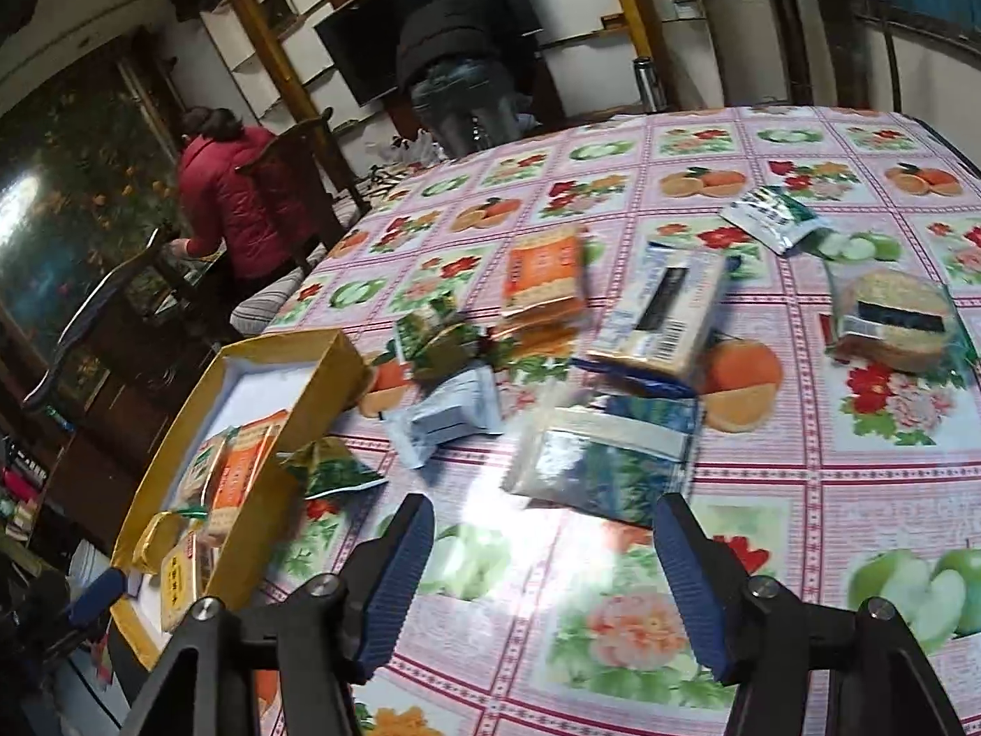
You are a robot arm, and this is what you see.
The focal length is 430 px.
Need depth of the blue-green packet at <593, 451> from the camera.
19.5 cm.
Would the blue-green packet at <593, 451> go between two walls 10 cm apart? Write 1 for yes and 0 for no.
1
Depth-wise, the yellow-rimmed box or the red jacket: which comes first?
The yellow-rimmed box.
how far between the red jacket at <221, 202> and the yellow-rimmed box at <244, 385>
113.1 cm.
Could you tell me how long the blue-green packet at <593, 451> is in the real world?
8.3 cm.
